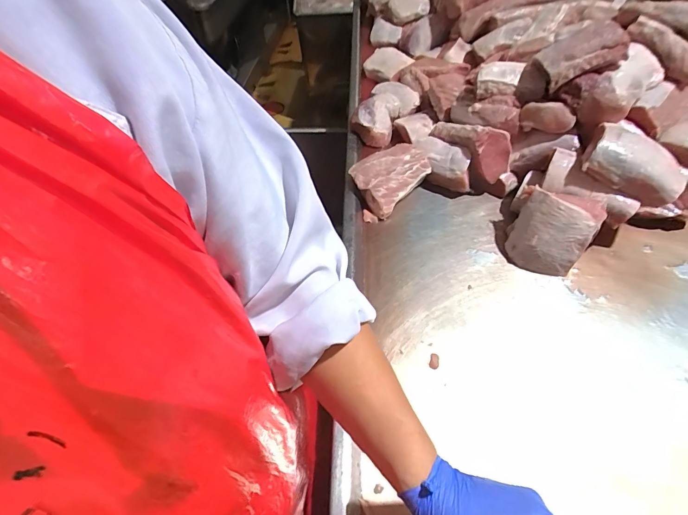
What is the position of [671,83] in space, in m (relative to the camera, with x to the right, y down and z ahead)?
(0.731, -0.390, 0.817)

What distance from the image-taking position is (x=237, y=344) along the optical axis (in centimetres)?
25.4

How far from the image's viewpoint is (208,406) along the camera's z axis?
22.8 cm

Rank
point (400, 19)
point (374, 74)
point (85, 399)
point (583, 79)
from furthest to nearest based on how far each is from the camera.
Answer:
point (400, 19) > point (374, 74) > point (583, 79) > point (85, 399)

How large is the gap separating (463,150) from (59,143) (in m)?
0.799

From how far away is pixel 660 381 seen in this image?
57.4cm

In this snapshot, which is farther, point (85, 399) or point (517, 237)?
point (517, 237)

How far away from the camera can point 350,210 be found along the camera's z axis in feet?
2.570

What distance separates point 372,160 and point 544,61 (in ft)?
1.384

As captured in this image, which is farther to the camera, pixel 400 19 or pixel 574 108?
pixel 400 19

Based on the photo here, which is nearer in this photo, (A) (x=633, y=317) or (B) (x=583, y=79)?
(A) (x=633, y=317)

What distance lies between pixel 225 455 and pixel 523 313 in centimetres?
57.9

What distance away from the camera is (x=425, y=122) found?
0.924m

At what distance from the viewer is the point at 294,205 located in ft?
1.074

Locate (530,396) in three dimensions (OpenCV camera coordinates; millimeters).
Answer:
(291, 218, 573)

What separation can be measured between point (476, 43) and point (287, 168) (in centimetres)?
108.6

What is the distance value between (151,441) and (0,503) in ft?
0.208

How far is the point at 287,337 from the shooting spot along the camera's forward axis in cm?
31.5

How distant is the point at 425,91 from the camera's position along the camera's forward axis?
96.5 cm

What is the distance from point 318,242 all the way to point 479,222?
54.7 centimetres

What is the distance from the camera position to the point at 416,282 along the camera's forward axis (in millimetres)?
699

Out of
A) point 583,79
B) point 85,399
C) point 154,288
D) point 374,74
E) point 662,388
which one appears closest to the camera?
point 85,399

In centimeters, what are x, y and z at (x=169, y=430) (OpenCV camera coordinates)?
(-9.8, 9.6, 20.4)
